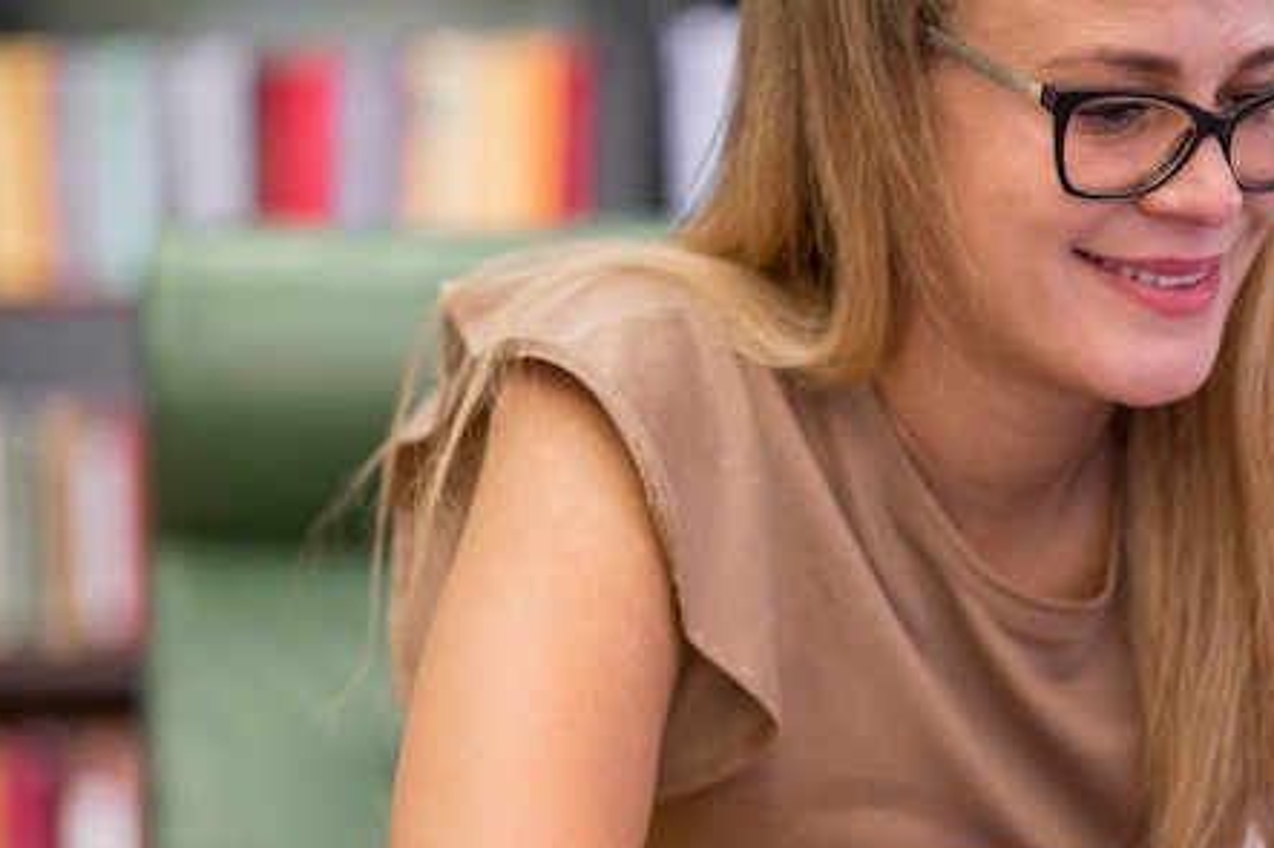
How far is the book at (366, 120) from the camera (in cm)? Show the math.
Endpoints: (372, 37), (367, 226)
Physical span ≈ 21.1 cm
Span in the image = sqrt((372 - 367)^2 + (226 - 37)^2) = 189 px
Focal length ≈ 2620 px
Depth = focal length * physical span / span in the image = 2620 * 21.1 / 189 = 292.5 cm
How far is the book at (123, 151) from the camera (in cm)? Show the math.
Endpoints: (127, 39), (126, 294)
Physical span ≈ 28.6 cm
Span in the image = sqrt((127 - 126)^2 + (294 - 39)^2) = 255 px
Depth = focal length * physical span / span in the image = 2620 * 28.6 / 255 = 293.9 cm
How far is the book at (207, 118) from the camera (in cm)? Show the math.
Endpoints: (208, 33), (207, 227)
Physical span ≈ 21.7 cm
Span in the image = sqrt((208 - 207)^2 + (227 - 33)^2) = 194 px
Depth = focal length * physical span / span in the image = 2620 * 21.7 / 194 = 293.1 cm
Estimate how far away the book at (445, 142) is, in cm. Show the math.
Endpoints: (440, 33), (440, 227)
Physical span ≈ 21.4 cm
Span in the image = 227 - 33 = 194 px
Depth = focal length * physical span / span in the image = 2620 * 21.4 / 194 = 289.0 cm
